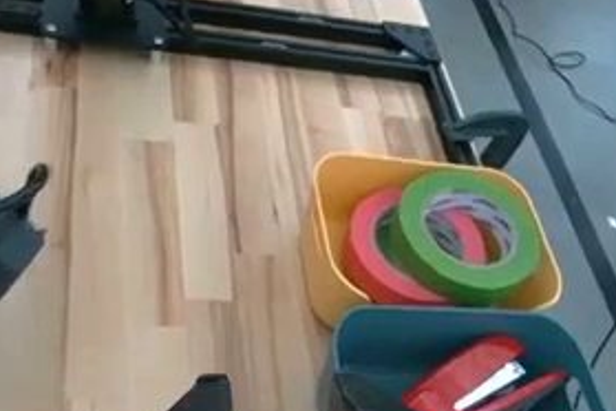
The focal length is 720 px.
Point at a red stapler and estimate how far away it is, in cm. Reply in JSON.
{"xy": [473, 396], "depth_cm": 51.1}
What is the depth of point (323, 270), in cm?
56.5
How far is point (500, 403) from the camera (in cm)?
50.9
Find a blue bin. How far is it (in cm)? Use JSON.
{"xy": [394, 341], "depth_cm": 55.8}
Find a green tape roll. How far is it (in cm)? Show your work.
Location: (478, 286)
Opposite edges: (400, 204), (534, 271)
Apparent size = sqrt((534 - 400)^2 + (271 - 204)^2) = 150 px
Actual size: about 11.9 cm
Depth = focal length * actual size / apparent size = 720 * 11.9 / 150 = 57.1 cm
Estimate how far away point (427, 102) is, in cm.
80.5
